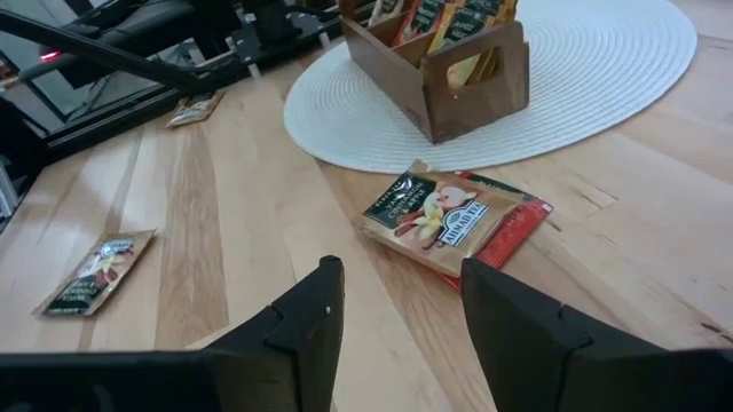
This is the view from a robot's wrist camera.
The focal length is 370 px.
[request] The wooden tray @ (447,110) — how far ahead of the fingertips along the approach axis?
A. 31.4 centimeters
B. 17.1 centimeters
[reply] B
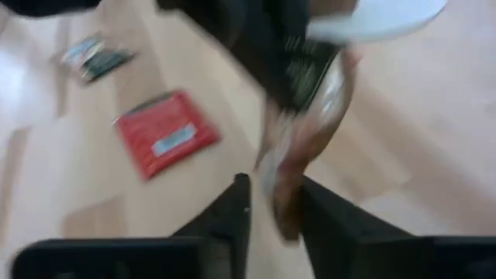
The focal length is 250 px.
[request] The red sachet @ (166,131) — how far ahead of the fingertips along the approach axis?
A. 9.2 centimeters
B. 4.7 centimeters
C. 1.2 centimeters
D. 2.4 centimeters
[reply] A
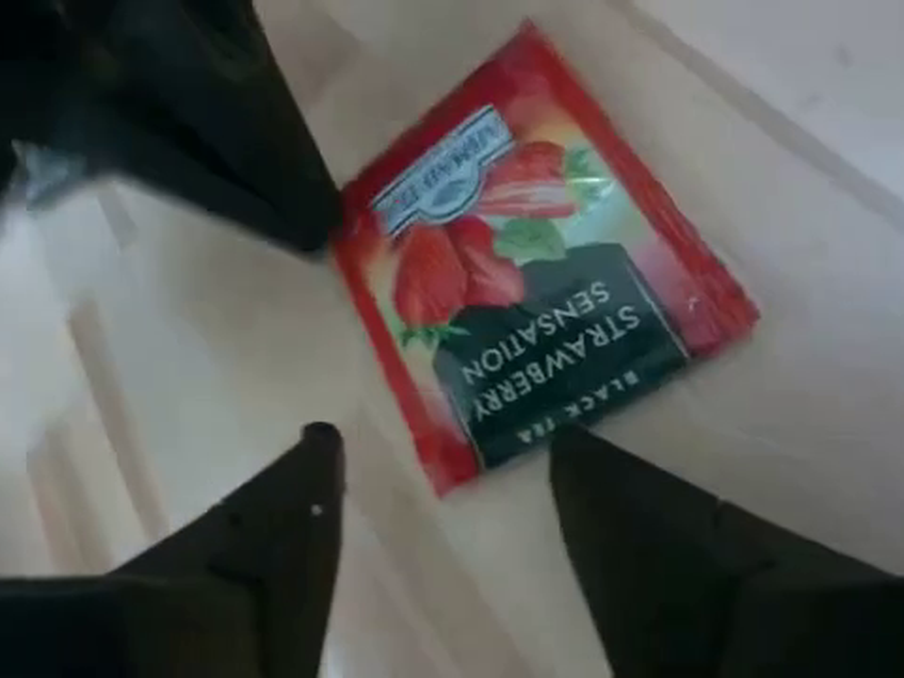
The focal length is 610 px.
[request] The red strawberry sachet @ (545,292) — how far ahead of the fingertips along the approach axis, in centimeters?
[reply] 1.7 centimeters
